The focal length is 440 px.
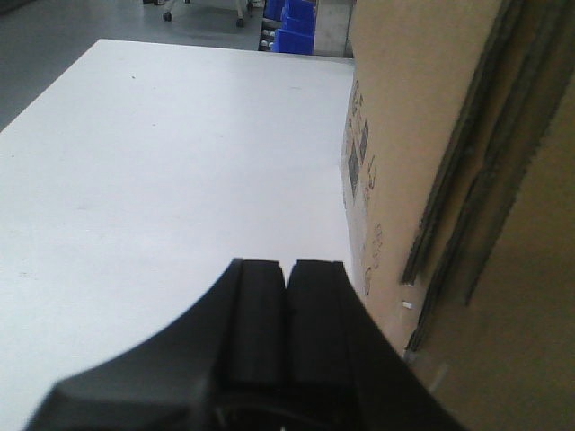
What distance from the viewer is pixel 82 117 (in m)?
0.47

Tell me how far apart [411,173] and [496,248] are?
0.04 meters

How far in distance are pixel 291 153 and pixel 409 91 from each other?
0.29 meters

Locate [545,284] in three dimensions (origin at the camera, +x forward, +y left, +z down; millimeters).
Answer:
(124, -73, 24)

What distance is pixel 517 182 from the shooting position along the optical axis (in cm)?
11.4

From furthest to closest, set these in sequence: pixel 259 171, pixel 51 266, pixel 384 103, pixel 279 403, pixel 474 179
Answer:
pixel 259 171, pixel 51 266, pixel 384 103, pixel 474 179, pixel 279 403

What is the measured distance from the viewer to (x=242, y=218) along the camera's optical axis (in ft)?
1.18

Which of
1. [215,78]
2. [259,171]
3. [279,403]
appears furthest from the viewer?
[215,78]

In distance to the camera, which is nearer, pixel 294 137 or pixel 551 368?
pixel 551 368

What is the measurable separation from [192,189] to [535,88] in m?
0.31

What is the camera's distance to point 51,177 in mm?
385

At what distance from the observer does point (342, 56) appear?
0.67m

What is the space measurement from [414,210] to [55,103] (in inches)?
18.18

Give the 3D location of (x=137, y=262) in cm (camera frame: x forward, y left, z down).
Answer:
(31.3, 9.7, 4.6)

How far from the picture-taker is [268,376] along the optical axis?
0.07 m

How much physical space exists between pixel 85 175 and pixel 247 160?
143 millimetres

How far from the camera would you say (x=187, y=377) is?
0.205 ft

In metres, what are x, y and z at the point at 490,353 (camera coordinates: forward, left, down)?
(0.142, -0.066, 0.049)

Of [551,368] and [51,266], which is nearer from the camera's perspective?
[551,368]

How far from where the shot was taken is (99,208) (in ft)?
1.17

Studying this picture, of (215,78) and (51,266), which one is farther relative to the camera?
(215,78)

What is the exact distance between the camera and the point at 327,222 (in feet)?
1.19

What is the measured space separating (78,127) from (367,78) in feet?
1.06
